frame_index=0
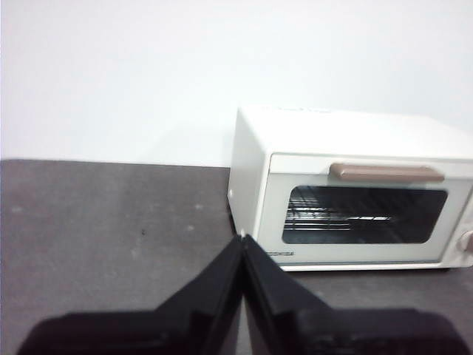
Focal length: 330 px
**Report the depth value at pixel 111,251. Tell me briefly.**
49.5 cm or so.

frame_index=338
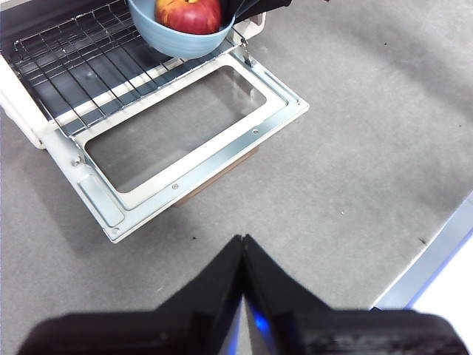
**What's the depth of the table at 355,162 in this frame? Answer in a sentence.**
The depth is 45.6 cm.

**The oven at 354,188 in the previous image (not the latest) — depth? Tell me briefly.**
About 42.6 cm.

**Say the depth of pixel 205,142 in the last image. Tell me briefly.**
45.8 cm.

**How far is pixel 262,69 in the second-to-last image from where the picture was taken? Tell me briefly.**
72.6 cm.

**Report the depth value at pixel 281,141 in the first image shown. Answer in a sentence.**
The depth is 40.1 cm.

